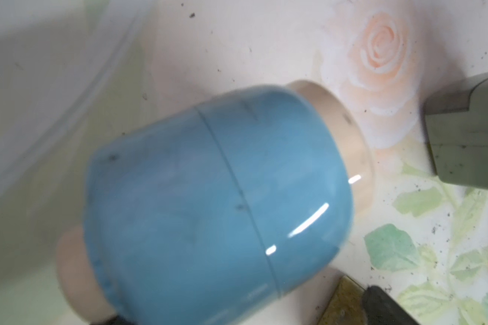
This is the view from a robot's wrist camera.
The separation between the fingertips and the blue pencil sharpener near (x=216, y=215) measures 58 mm.
